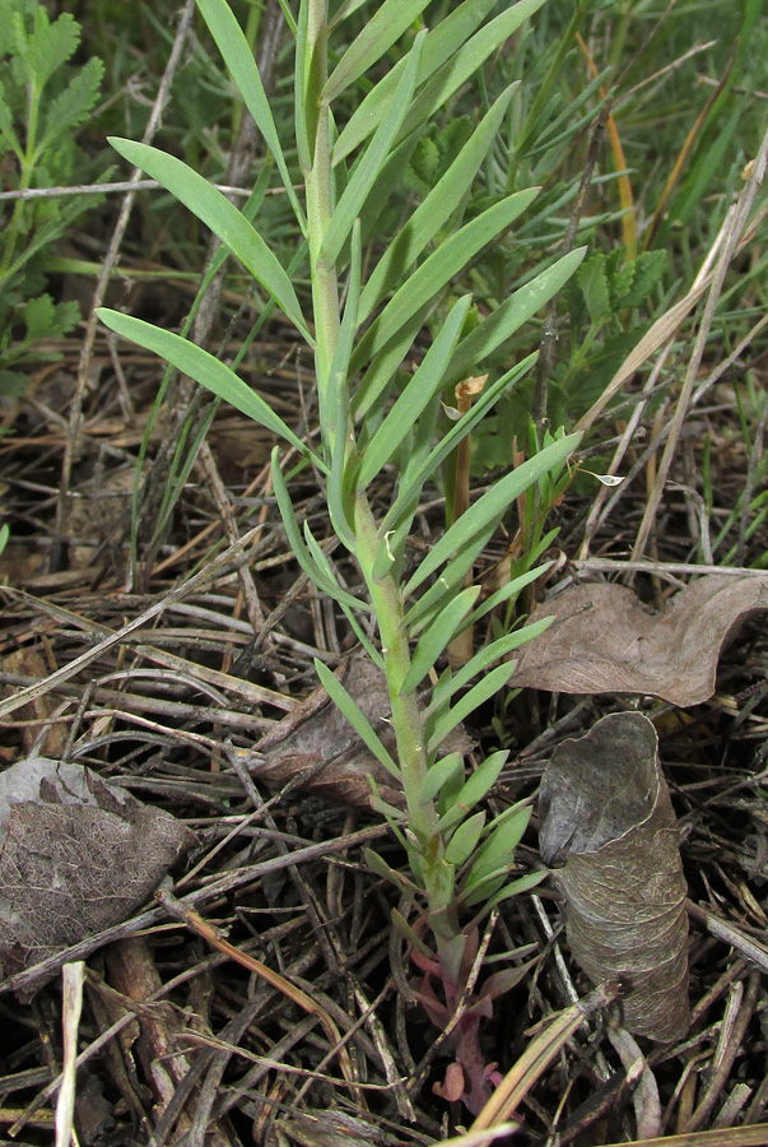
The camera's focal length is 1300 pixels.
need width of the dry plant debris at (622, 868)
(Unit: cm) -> 2.0cm
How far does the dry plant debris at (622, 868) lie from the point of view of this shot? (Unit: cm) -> 20.3cm
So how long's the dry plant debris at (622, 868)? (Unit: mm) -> 51mm
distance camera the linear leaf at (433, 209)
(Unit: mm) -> 177mm
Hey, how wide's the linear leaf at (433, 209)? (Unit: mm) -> 4mm
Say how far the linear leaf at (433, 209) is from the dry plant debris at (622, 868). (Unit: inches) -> 4.1in
